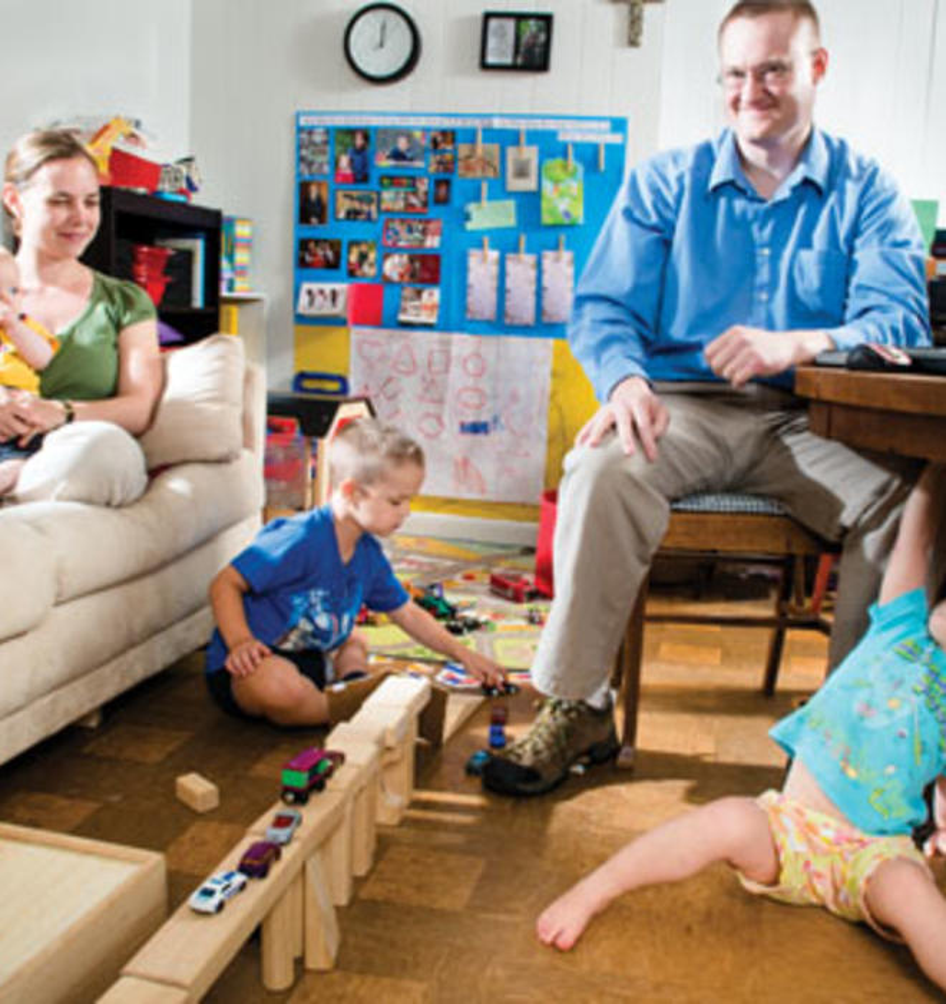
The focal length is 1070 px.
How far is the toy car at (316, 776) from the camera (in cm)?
128.6
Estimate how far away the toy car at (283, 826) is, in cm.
120.9
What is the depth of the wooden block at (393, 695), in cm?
168.1
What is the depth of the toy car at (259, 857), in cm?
112.2
